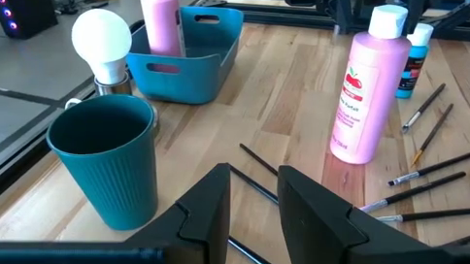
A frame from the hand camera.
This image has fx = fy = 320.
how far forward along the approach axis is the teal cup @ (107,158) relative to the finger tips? 10.6 cm
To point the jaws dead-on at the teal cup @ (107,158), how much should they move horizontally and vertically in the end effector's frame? Left by 9.6 cm, then down by 4.0 cm
